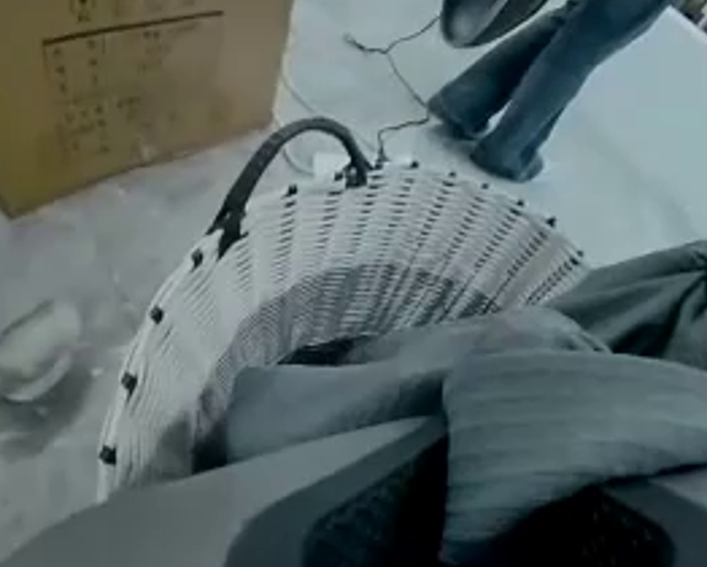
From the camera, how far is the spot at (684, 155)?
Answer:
around 116.9 cm
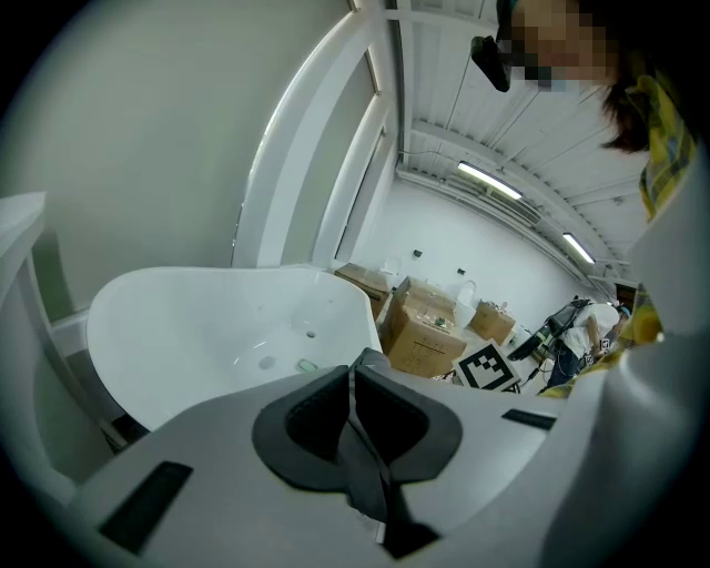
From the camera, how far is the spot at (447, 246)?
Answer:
around 338.1 cm
